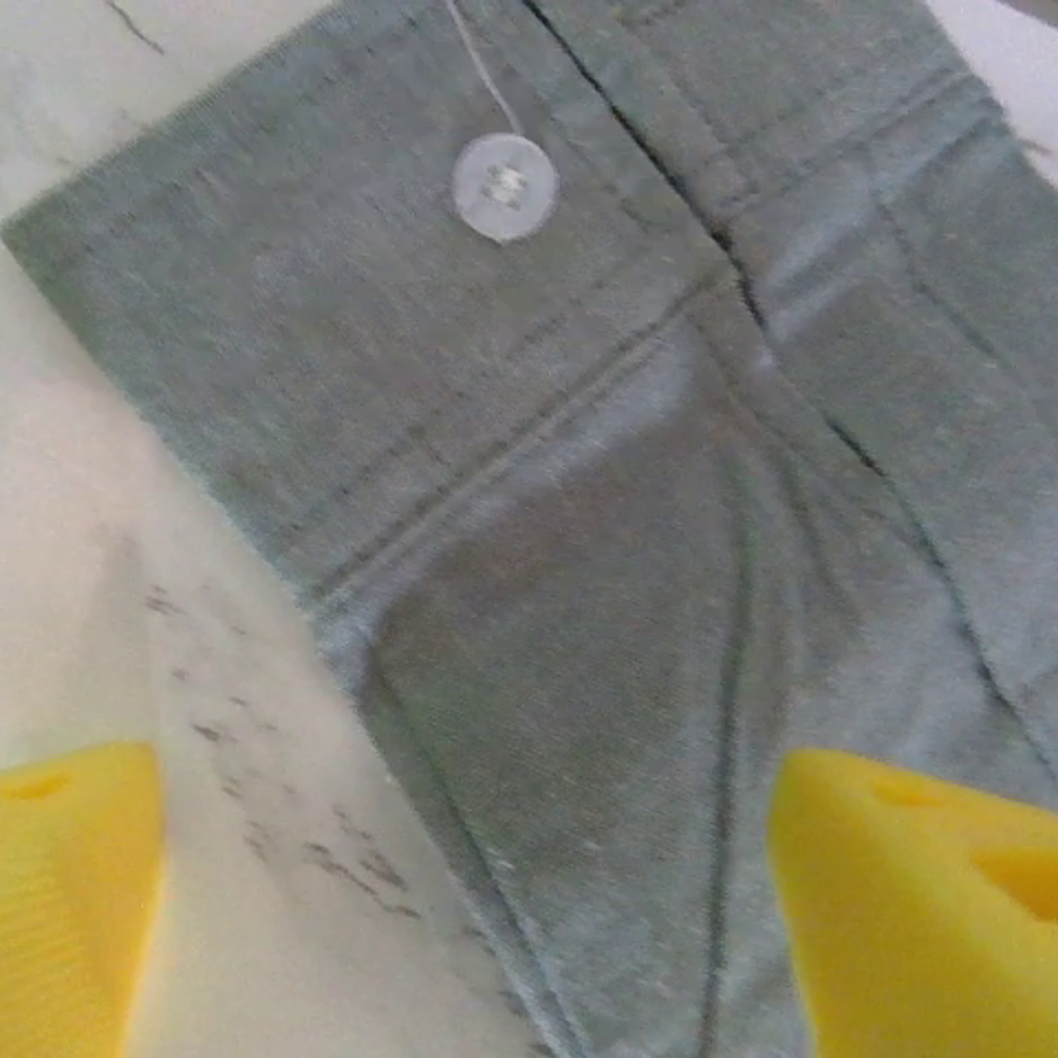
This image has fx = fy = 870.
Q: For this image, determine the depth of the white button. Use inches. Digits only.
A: 4.1
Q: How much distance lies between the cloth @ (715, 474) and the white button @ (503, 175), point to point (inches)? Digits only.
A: 1.7
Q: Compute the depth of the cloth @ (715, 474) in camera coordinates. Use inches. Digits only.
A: 4.1
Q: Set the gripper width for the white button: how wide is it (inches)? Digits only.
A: 0.5
